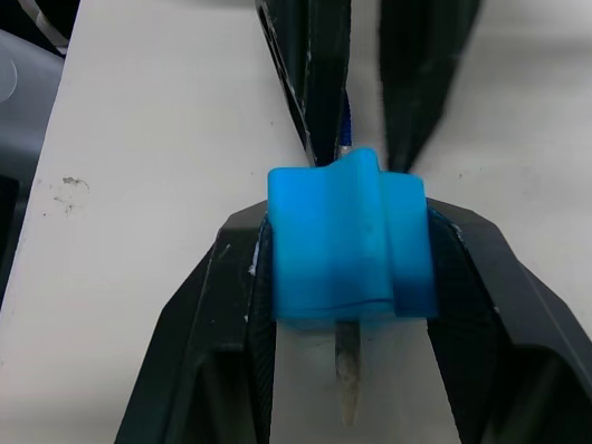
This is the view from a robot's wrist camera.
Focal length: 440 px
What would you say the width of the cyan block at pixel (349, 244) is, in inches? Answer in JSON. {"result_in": 1.1}
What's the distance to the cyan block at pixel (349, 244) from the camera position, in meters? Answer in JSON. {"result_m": 0.075}
